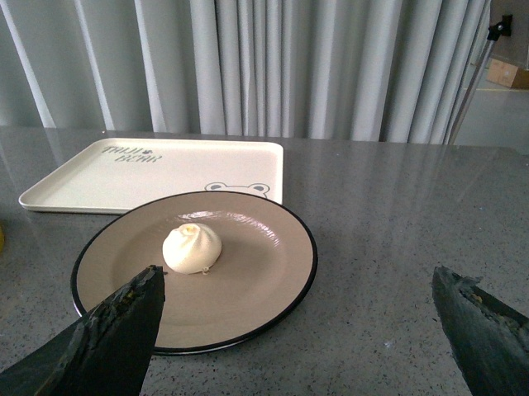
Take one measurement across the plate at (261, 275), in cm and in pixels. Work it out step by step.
Real size: about 20.7 cm
Opposite edges: (73, 293), (316, 252)
Size in the image = sqrt((316 - 73)^2 + (293 - 252)^2) = 246 px
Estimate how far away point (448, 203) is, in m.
0.484
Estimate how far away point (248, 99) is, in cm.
66.3
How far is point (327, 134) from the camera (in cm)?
70.0
